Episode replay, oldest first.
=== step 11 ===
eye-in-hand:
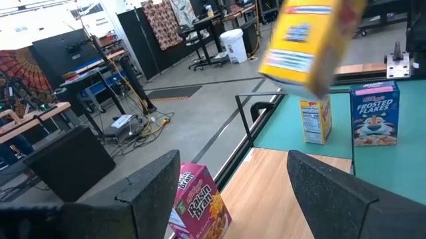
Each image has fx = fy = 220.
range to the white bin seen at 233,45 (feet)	13.8
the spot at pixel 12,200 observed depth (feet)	8.2
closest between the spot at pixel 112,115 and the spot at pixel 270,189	spot at pixel 270,189
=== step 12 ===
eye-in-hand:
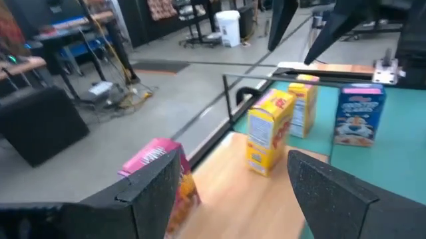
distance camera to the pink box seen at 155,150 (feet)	0.9
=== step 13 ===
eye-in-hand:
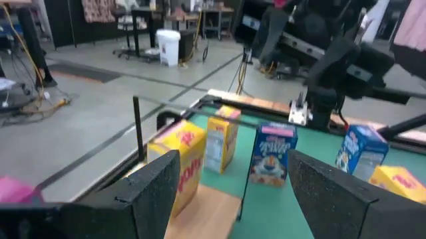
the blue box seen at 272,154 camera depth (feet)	1.3
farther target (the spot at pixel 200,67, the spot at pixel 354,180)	spot at pixel 200,67
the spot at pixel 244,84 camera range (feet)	11.3
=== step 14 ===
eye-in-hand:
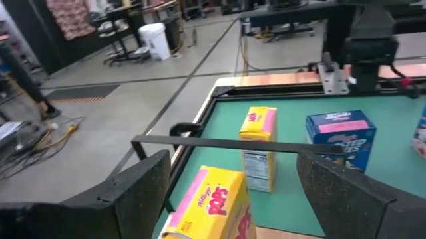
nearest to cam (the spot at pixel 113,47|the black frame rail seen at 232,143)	black frame rail seen at 232,143
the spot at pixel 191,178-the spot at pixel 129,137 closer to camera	spot at pixel 191,178
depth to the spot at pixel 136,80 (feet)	11.2
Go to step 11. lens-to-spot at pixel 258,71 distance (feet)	11.7
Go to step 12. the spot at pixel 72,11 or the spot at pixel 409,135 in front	spot at pixel 409,135
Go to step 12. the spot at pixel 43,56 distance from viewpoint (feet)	9.0
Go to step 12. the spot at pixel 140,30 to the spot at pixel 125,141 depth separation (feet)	10.1
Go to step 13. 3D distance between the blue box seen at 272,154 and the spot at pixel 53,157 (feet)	6.3
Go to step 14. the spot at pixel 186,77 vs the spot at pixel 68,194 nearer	spot at pixel 68,194
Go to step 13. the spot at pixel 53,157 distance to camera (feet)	5.6
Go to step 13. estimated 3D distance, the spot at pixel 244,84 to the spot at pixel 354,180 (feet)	11.4
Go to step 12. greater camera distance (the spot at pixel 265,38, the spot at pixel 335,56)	spot at pixel 265,38
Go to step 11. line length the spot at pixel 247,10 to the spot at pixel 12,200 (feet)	16.9
